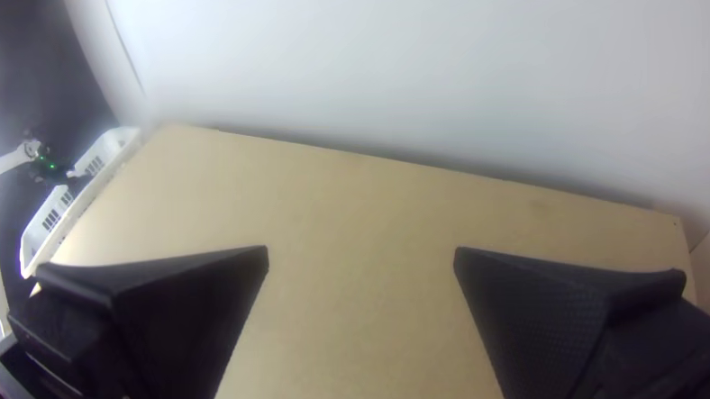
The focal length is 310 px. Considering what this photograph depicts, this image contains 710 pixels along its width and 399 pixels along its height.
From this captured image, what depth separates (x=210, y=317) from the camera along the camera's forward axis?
2.86 inches

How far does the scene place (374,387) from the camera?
11.32 inches

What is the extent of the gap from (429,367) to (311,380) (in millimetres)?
129

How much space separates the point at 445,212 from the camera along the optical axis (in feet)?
1.391

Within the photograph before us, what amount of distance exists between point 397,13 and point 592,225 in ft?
1.461

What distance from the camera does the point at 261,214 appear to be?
470mm

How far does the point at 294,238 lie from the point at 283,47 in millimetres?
383

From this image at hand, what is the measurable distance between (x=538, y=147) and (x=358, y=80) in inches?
14.17

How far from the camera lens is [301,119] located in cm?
69.1

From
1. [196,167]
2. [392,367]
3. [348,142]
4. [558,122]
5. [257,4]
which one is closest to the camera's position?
[392,367]

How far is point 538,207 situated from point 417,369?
285 millimetres

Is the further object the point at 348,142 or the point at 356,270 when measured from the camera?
the point at 348,142

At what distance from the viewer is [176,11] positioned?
1.889 ft

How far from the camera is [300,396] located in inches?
11.34

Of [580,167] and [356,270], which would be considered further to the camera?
[580,167]

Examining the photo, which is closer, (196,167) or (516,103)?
(516,103)

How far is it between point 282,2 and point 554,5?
0.463 metres

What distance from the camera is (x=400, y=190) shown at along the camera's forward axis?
0.462 m

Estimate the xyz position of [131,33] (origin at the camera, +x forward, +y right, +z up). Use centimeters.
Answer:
(70.5, -74.5, 52.2)

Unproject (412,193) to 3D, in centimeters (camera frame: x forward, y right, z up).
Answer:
(45.6, 8.5, 0.9)

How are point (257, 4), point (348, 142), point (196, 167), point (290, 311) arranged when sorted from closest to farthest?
1. point (290, 311)
2. point (257, 4)
3. point (196, 167)
4. point (348, 142)

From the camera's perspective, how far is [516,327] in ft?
0.227

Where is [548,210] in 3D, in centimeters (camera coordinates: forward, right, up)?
(39.2, 28.3, -2.1)
